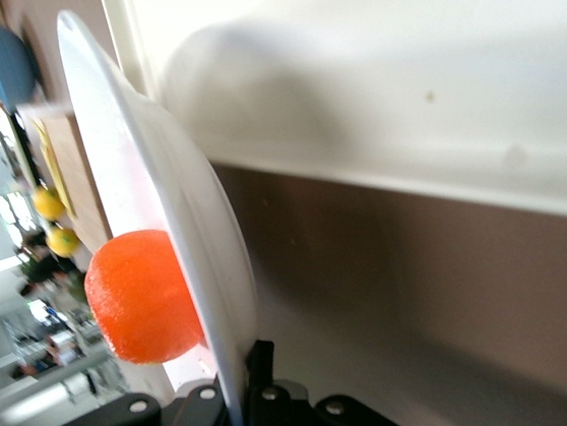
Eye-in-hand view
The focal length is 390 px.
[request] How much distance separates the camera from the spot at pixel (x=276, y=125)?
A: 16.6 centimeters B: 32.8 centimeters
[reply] A
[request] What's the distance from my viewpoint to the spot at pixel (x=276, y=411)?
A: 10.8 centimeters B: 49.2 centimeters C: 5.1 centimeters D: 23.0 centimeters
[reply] A
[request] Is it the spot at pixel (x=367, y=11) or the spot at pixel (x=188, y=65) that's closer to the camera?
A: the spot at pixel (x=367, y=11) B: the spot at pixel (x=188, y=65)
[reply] A
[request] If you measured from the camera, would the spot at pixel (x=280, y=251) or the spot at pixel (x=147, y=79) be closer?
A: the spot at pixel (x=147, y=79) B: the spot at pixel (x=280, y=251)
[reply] B
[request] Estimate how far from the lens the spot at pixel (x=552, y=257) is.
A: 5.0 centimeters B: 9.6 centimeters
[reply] B
